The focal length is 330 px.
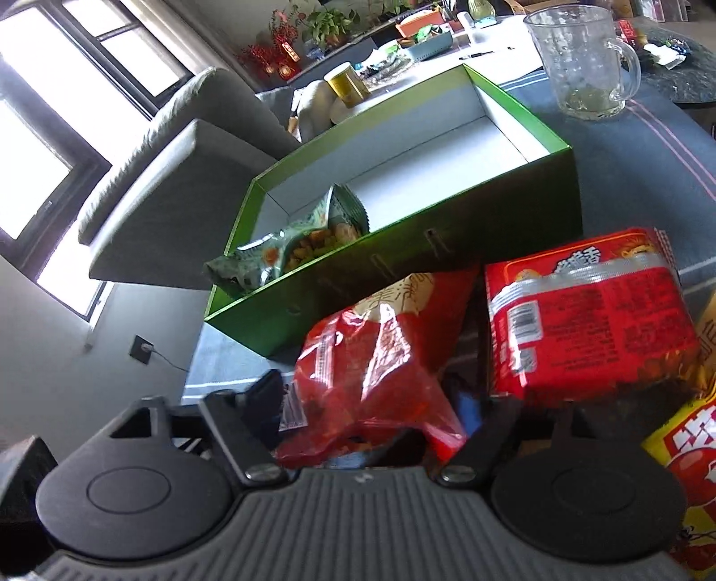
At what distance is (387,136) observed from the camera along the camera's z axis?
1.041 ft

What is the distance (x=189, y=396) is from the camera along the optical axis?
0.318 m

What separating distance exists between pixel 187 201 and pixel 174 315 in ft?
2.546

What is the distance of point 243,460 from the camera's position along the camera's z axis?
6.0 cm

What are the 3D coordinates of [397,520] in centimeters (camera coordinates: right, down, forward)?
(0.6, 3.7, 4.6)

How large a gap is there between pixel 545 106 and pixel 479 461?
0.336 metres

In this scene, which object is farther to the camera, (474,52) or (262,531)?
(474,52)

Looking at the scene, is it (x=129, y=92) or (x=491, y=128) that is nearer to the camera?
(x=491, y=128)

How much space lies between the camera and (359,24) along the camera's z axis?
5.453ft

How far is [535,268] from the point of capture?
14.0 cm

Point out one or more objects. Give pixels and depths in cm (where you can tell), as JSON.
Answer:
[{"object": "red wrapped pack", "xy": [590, 313], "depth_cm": 11.2}, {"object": "grey sofa", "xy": [170, 170], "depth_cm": 44.9}, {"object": "glass pitcher", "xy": [581, 58]}, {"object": "yellow-red bag", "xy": [689, 469]}, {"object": "green box", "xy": [402, 267]}, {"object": "green snack bag", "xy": [286, 250], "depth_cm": 20.7}]

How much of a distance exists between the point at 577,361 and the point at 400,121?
28.8cm

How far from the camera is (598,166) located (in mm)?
188

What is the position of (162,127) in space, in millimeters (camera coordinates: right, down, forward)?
(-367, -316, 476)

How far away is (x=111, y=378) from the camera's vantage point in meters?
0.832

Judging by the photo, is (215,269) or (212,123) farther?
(212,123)

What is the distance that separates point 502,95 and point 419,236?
13.7 cm

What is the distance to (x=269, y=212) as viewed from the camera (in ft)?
1.176
